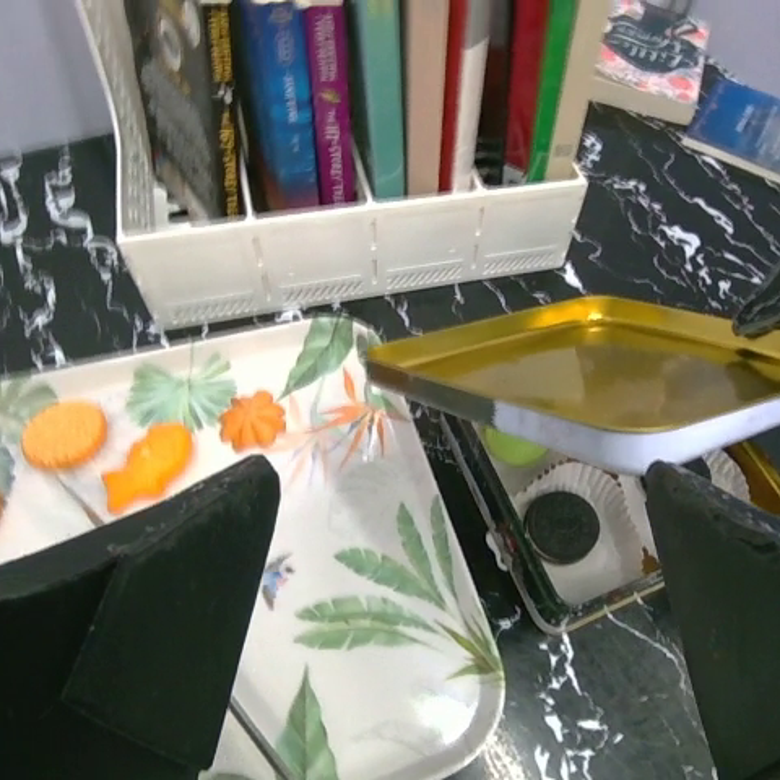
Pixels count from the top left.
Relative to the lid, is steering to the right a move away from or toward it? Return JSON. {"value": "toward"}
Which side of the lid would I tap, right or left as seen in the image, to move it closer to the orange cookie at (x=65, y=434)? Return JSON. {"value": "right"}
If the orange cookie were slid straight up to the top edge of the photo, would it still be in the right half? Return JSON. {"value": "no"}
